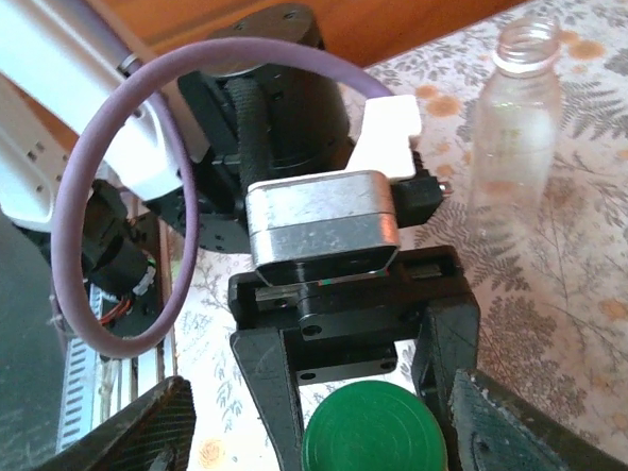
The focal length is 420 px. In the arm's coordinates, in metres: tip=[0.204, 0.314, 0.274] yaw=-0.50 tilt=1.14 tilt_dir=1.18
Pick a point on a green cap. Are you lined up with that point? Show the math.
Green cap: at (373, 451)
Going straight down, the gripper lands at: (343, 422)
Error right in the image ≈ 0.007 m
Error up in the image ≈ -0.008 m
Image right, in the arm's axes = (cos(yaw), sin(yaw)) = (cos(-0.50), sin(-0.50)) = (0.878, -0.479)
Image up, in the arm's axes = (-sin(yaw), cos(yaw)) = (0.479, 0.878)
Move = error right × image right + error up × image up = 0.007 × (0.878, -0.479) + (-0.008) × (0.479, 0.878) = (0.002, -0.010) m
New position = tip + move = (0.204, 0.314) + (0.002, -0.010) = (0.206, 0.304) m
Length of the move = √(0.002² + (-0.010)²) = 0.010 m
Lined up (within 0.02 m)? 0.010 < 0.02, so yes
